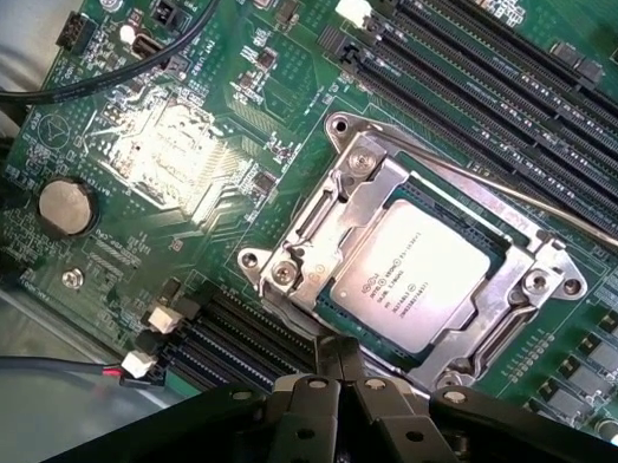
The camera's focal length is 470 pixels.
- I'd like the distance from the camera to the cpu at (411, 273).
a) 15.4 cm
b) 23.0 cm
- a
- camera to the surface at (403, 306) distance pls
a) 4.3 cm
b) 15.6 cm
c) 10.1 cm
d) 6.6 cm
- b
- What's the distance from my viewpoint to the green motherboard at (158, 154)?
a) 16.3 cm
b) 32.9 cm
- a
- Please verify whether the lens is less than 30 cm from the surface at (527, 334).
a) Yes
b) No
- a
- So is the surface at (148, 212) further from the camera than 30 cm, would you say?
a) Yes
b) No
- b
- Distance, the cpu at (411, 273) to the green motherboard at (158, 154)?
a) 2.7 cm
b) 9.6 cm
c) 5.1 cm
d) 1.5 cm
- b
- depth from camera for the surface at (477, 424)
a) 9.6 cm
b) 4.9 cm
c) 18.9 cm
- a
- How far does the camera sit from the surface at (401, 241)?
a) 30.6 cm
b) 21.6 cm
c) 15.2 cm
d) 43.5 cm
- c
